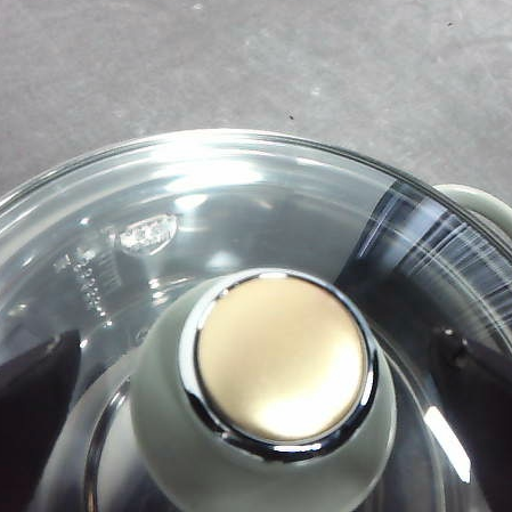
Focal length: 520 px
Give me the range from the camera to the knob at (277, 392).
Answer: 11.9 centimetres.
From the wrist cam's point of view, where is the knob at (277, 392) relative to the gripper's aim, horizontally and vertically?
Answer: 0.5 centimetres to the right, 0.3 centimetres down.
